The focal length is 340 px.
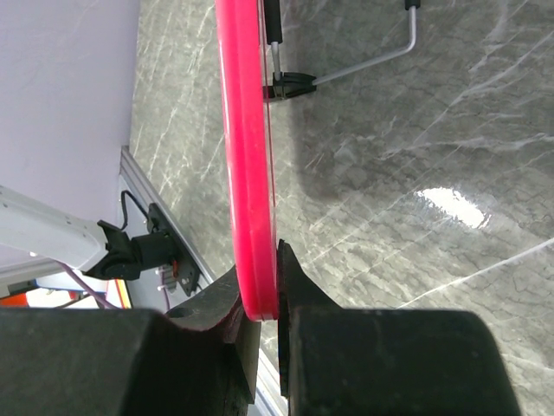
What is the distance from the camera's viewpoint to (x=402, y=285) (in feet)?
0.93

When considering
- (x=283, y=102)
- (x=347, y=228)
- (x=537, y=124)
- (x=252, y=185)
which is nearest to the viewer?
(x=252, y=185)

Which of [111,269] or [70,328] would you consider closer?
[70,328]

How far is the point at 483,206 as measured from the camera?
228 millimetres

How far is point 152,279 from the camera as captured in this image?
731 millimetres

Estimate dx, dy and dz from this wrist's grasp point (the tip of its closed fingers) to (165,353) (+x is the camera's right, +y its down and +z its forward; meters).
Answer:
(-0.007, -0.003, -0.113)

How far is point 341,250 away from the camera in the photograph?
0.33 m

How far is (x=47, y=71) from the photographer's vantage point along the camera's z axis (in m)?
0.60

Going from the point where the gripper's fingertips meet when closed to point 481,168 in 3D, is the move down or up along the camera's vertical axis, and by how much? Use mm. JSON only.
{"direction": "up", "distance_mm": 44}

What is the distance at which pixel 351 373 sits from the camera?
0.100 feet

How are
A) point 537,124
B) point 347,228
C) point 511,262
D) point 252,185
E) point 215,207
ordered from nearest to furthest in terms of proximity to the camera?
1. point 252,185
2. point 537,124
3. point 511,262
4. point 347,228
5. point 215,207

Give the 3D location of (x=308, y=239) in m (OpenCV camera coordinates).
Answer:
(0.026, 0.035, 0.359)

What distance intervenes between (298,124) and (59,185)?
64.0cm

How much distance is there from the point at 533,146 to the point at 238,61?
210 millimetres

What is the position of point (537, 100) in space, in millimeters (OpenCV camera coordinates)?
(149, -62, 199)

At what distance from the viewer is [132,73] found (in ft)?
2.22

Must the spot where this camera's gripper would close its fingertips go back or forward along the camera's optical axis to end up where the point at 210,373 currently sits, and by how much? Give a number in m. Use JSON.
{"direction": "back", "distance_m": 0.094}

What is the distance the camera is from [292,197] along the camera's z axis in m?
0.37

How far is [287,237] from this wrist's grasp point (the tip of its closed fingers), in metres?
0.24

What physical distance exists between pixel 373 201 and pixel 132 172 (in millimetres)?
605

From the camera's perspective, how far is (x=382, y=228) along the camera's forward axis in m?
0.29

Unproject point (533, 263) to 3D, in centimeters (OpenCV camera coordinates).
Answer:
(15.6, 3.6, 21.1)

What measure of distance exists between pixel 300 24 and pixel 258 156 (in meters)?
0.30

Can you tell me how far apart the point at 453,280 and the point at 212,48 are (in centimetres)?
39.1

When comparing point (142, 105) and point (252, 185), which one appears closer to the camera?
point (252, 185)

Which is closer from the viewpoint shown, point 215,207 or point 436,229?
point 436,229

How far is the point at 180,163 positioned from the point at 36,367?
0.56 meters
